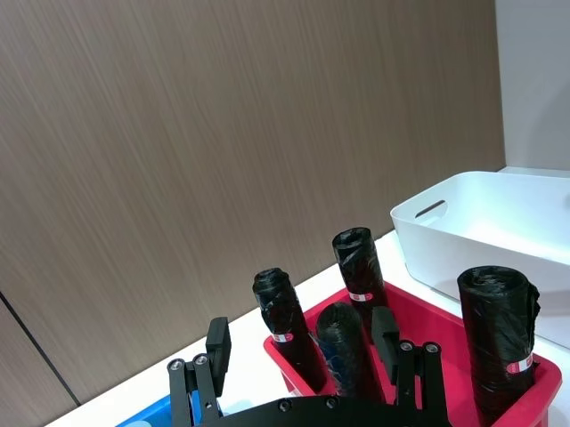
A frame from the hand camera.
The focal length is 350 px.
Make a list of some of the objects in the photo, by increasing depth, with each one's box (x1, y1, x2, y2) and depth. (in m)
black plastic bag roll: [458, 266, 540, 426], 0.251 m
black plastic bag roll: [316, 302, 385, 403], 0.263 m
black plastic bag roll: [253, 268, 326, 391], 0.365 m
black plastic bag roll: [332, 227, 387, 341], 0.384 m
red plastic bin: [264, 283, 562, 427], 0.412 m
white plastic bin: [391, 172, 570, 348], 0.614 m

